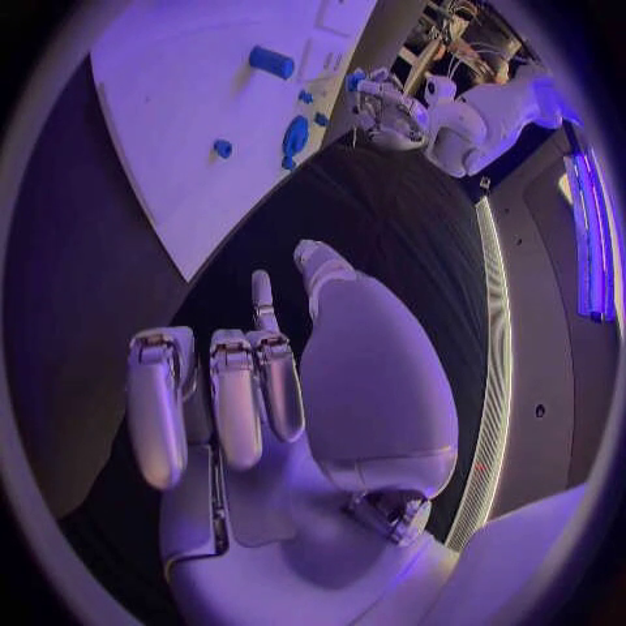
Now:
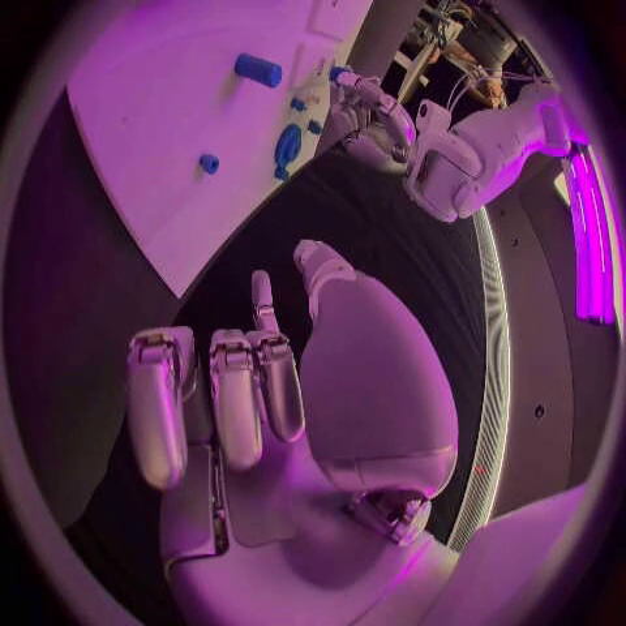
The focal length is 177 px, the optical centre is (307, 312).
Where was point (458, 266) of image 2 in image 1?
[461, 263]
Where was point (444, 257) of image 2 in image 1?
[447, 254]
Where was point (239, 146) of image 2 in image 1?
[251, 134]
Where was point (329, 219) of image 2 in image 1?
[333, 213]
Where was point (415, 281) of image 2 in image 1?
[418, 276]
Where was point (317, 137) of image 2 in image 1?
[323, 129]
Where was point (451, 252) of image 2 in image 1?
[455, 249]
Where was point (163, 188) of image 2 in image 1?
[179, 169]
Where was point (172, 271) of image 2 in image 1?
[183, 254]
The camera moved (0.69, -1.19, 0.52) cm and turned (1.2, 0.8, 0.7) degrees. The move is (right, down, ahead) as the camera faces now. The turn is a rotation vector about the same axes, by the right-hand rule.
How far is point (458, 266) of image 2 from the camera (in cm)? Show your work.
Match in image 1: (461, 263)
Lens distortion: too large to triangulate
Estimated depth ≈ 121.2 cm
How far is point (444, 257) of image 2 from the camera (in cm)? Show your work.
Match in image 1: (447, 254)
Lens distortion: too large to triangulate
Estimated depth ≈ 113.2 cm
